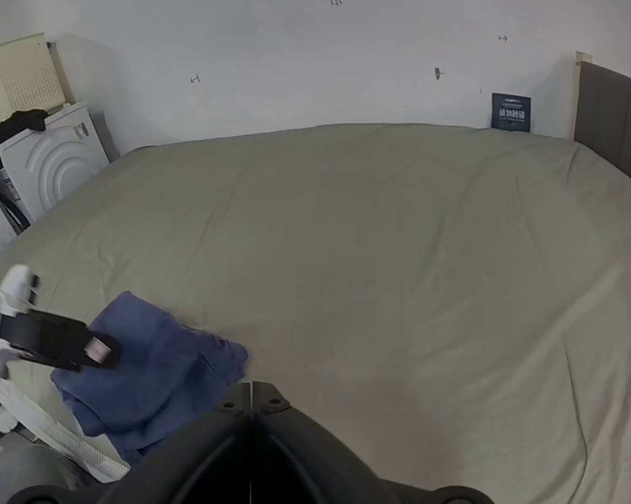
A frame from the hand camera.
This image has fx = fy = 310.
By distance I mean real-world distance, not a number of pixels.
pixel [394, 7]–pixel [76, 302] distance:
128.7 centimetres.
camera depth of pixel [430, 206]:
57.7 centimetres.
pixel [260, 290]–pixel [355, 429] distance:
24.3 centimetres.
